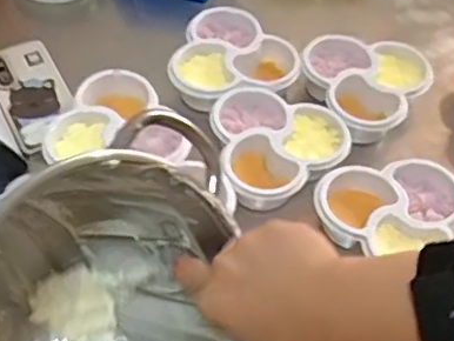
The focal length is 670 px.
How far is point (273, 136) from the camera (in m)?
0.680
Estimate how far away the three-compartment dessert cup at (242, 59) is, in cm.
77.0
